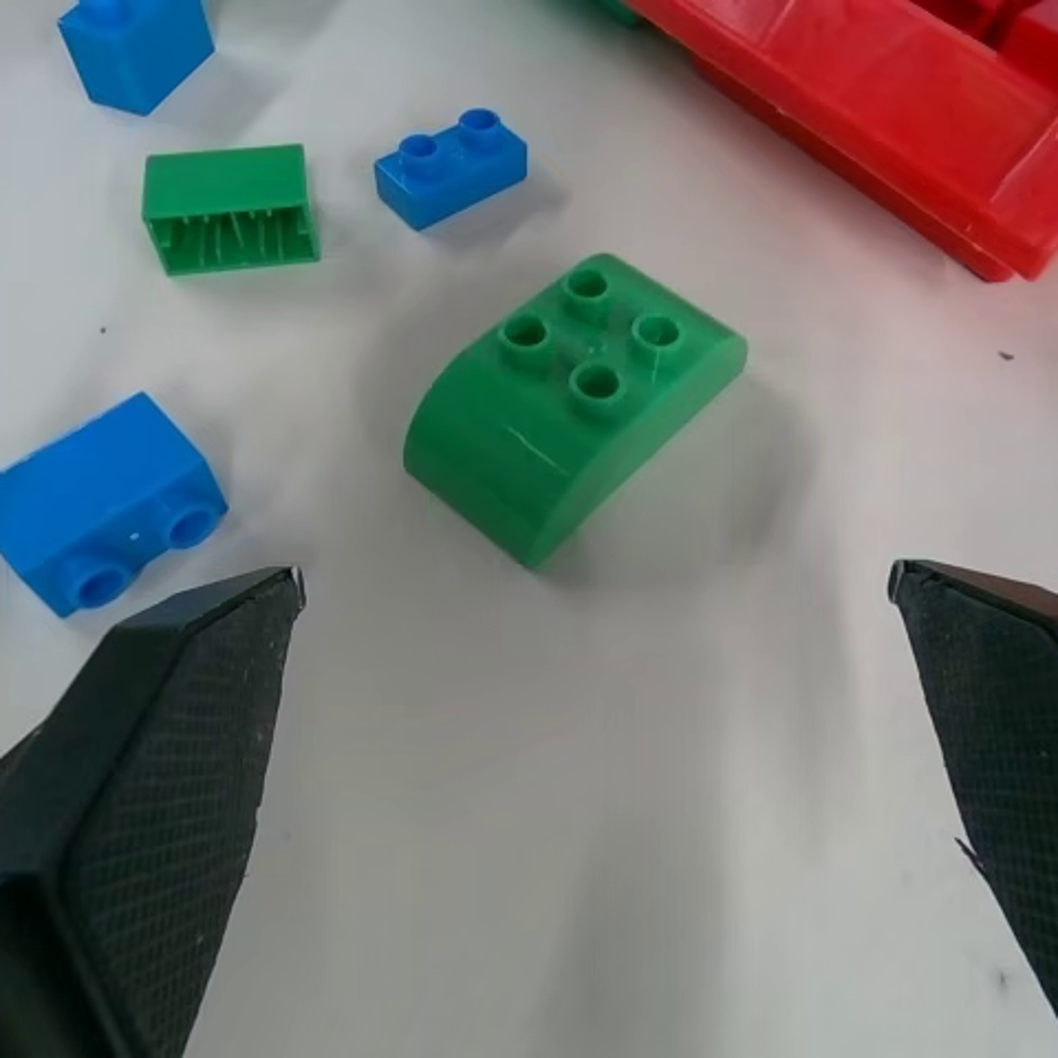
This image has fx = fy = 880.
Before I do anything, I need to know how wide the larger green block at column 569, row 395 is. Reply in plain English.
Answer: The width across the larger green block at column 569, row 395 works out to 3.7 centimetres.
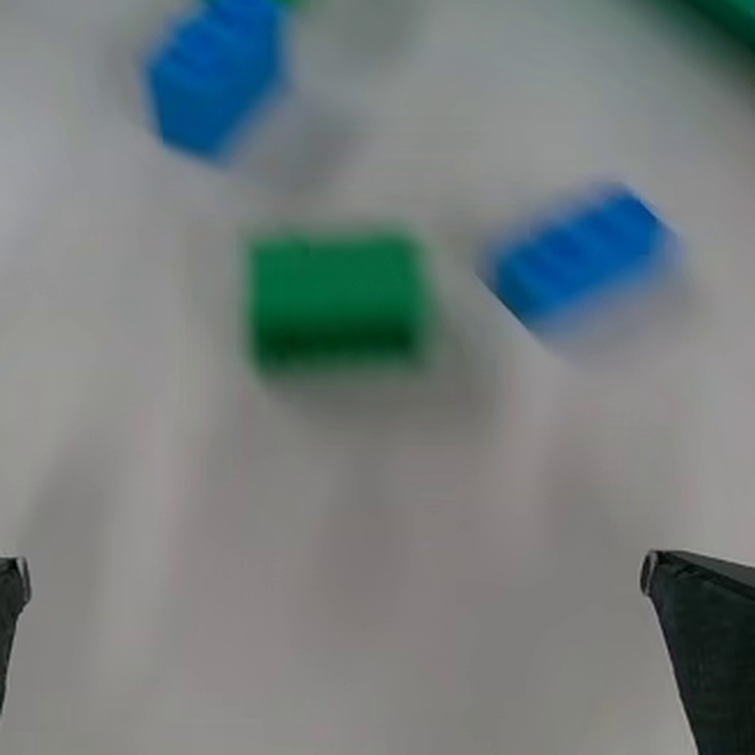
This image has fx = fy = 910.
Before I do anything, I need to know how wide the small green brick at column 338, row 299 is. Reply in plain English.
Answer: The width across the small green brick at column 338, row 299 works out to 3.3 centimetres.
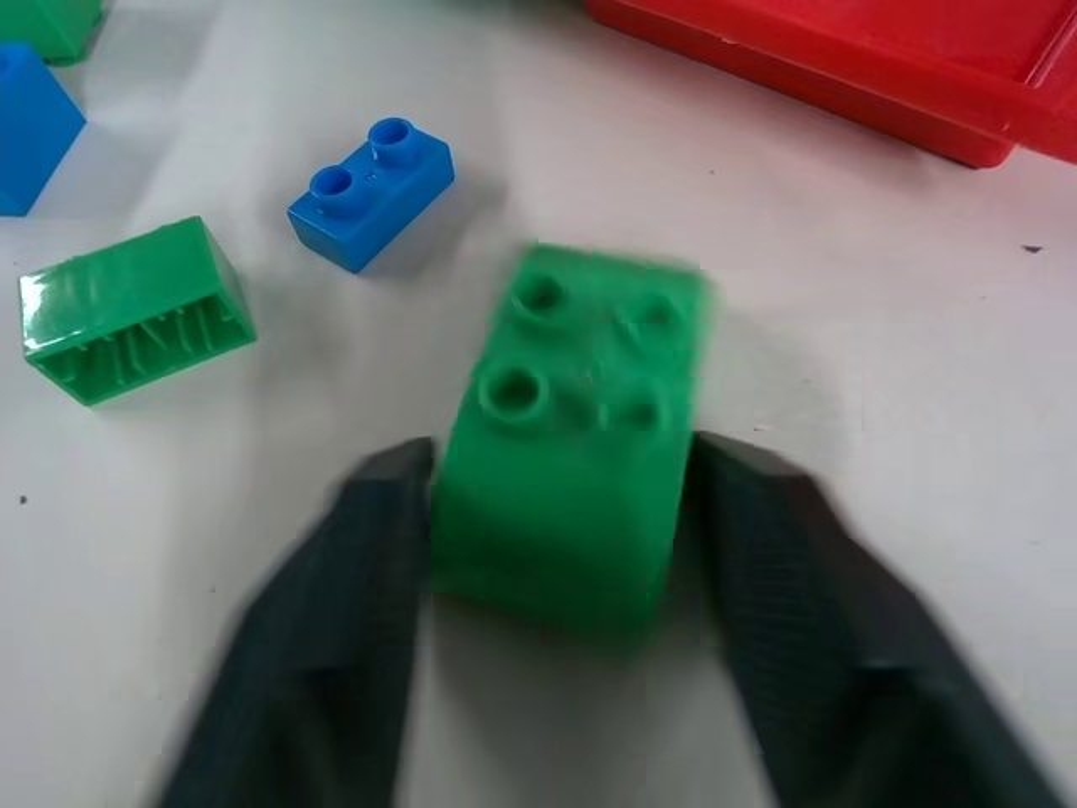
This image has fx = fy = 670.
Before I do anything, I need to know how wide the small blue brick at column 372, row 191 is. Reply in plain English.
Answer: The width across the small blue brick at column 372, row 191 works out to 1.8 centimetres.
